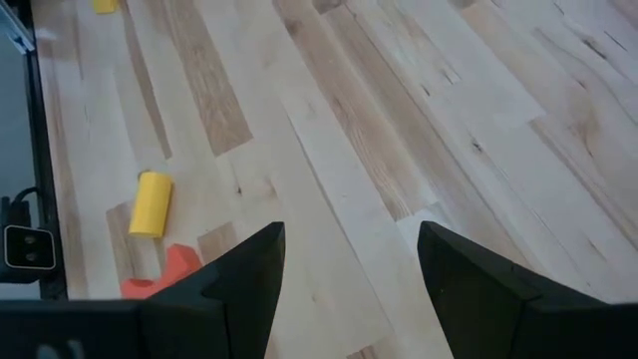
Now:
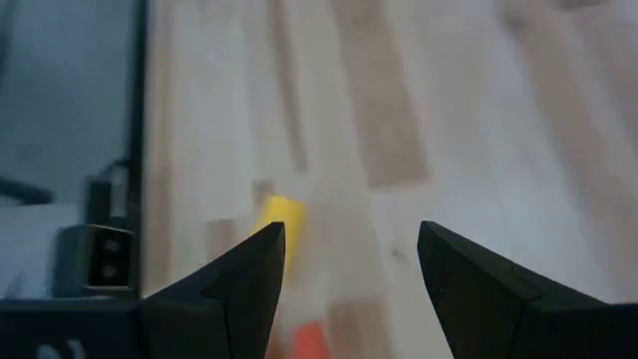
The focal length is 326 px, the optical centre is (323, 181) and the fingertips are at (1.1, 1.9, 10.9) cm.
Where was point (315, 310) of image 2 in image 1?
[190, 243]
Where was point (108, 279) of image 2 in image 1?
[31, 262]
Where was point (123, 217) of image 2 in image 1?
[42, 225]
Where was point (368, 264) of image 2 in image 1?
[221, 203]
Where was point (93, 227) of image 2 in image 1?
[13, 228]
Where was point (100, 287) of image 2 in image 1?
[23, 267]
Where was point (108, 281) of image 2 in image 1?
[32, 263]
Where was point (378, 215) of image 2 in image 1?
[223, 171]
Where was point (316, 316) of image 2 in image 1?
[189, 244]
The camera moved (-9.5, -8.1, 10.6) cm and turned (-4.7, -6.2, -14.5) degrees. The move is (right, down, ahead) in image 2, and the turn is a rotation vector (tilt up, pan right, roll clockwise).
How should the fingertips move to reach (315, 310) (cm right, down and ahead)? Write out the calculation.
Match in image 1: (190, 243)
Lens distortion: small
Without the rotation = (190, 243) rotated by (4.7, 6.2, 14.5) degrees = (223, 185)
Parallax in y = 185 - 310 = -125 px
Pixels from centre = 185 - 181 = 4 px
Depth = (focal length × move down - pixels from centre × move ahead) / parallax = (326 × (-8.1) - 4 × 10.6) / (-125) = (-2640.6 - 42.4) / (-125) = -2683 / (-125) = 21.5 cm
Right of the camera = (x - centre x) × depth / focal length = (315 - 323) × 21.5 / 326 = -0.5 cm
Down from the camera = (y - centre y) × depth / focal length = (310 - 181) × 21.5 / 326 = 8.5 cm
From the fingertips = (right, down, depth) - fingertips = (-0.5, 8.5, 21.5) - (1.1, 1.9, 10.9) = (-1.6, 6.6, 10.6) cm
Between the fingers? no
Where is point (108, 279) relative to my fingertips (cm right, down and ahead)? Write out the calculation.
Match in image 1: (31, 262)
Lens distortion: small
Without the rotation = (31, 262) rotated by (4.7, 6.2, 14.5) degrees = (84, 165)
Parallax in y = 165 - 279 = -114 px
Pixels from centre = 165 - 181 = -16 px
Depth = (focal length × move down - pixels from centre × move ahead) / parallax = (326 × (-8.1) - (-16) × 10.6) / (-114) = (-2640.6 - (-169.6)) / (-114) = -2471 / (-114) = 21.7 cm
Right of the camera ≈ -14.6 cm
Down from the camera ≈ 6.6 cm
From the fingertips = (right, down, depth) - fingertips = (-14.6, 6.6, 21.7) - (1.1, 1.9, 10.9) = (-15.7, 4.7, 10.8) cm
Between the fingers? no
